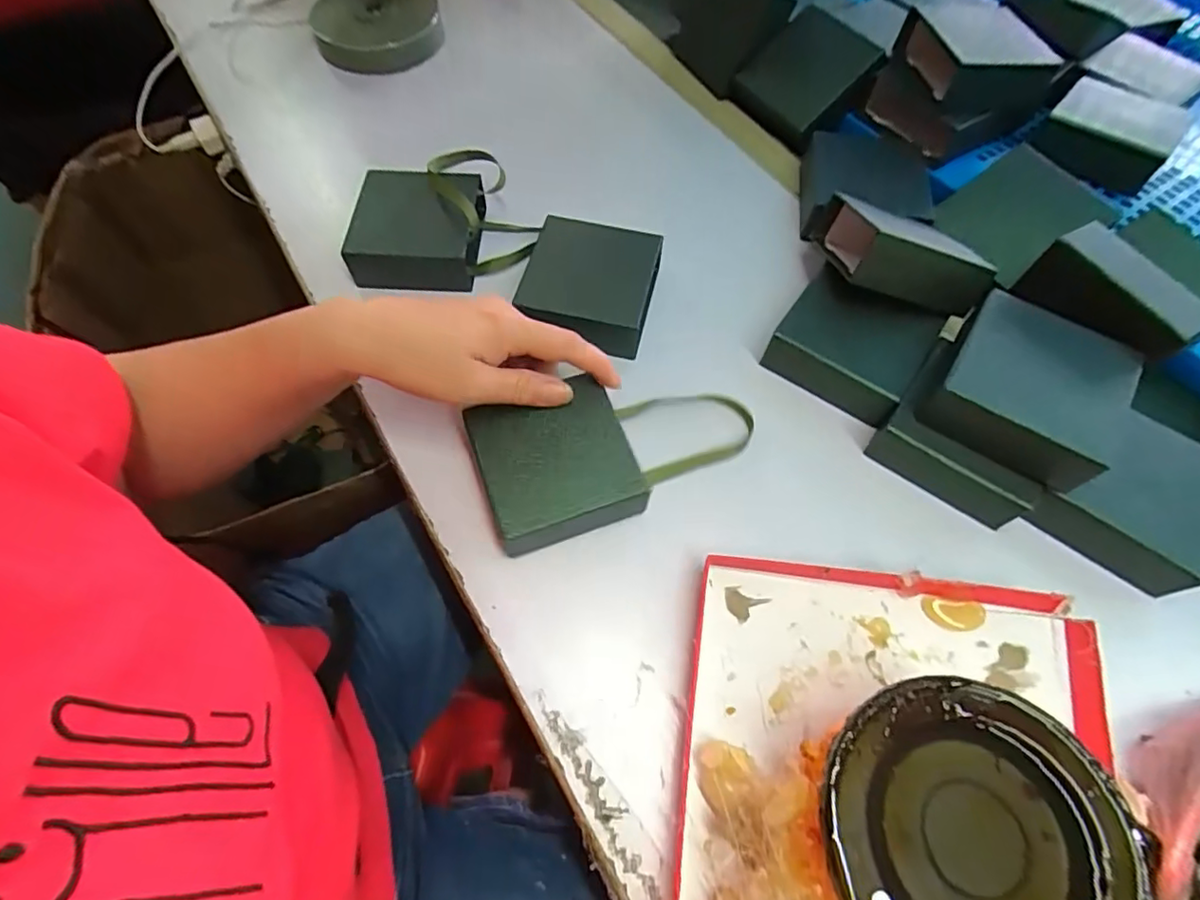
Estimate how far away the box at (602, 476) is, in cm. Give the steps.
Endpoints: (481, 487), (744, 406)
Physical size: about 17.4 cm
Size in the image = sqrt((744 - 481)^2 + (487 - 406)^2) = 275 px
Focal length: about 580 px
Depth = focal length * physical size / size in the image = 580 * 17.4 / 275 = 36.7 cm
